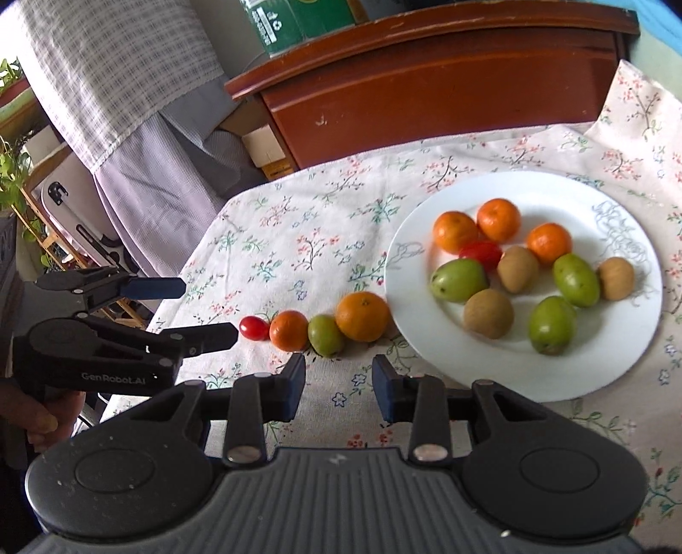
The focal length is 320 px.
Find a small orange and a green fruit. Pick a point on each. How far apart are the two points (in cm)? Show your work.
Small orange: at (289, 330), depth ~ 21.7 cm
Green fruit: at (325, 335), depth ~ 20.6 cm
Offset across the image ~ 2.6 cm
Depth offset = 21.7 - 20.6 = 1.1 cm
Straight-line distance = sqrt(offset across the image**2 + depth offset**2) = sqrt(2.6**2 + 1.1**2) = 2.8 cm
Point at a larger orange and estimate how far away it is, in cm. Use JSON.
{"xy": [362, 315], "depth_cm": 19.5}
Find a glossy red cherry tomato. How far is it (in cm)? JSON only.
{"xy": [254, 328], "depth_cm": 24.4}
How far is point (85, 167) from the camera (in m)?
0.549
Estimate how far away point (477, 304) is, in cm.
16.3
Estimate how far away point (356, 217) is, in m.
0.305
